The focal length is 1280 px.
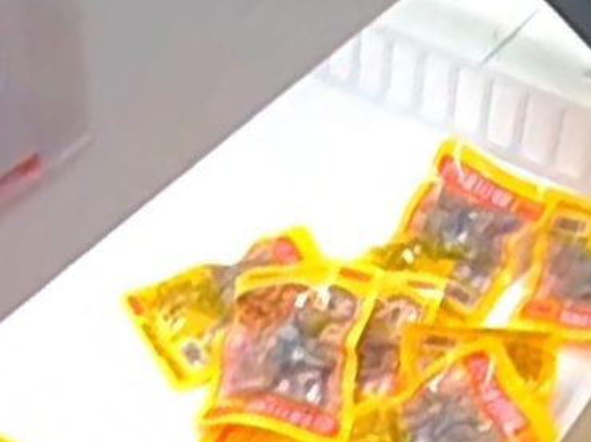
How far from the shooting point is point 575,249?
0.76 metres

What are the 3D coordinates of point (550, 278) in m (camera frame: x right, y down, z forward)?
(0.150, 0.034, 0.743)

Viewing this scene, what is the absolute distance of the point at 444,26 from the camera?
1329mm

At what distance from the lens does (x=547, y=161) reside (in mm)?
811

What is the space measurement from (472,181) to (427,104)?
8.8 cm

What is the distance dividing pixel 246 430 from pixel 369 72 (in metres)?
0.32

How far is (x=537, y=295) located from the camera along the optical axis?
737 mm

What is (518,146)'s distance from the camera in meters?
0.82

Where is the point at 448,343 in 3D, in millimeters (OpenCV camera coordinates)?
(83, 67, 691)

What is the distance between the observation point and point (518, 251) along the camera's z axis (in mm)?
754

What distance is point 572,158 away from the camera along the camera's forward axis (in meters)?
0.80

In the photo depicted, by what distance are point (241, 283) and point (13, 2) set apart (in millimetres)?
500

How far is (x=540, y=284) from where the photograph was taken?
0.74 m

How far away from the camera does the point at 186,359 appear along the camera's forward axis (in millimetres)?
715

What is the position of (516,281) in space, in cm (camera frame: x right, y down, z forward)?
(13.0, 3.6, 74.7)

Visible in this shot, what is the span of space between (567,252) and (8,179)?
550mm
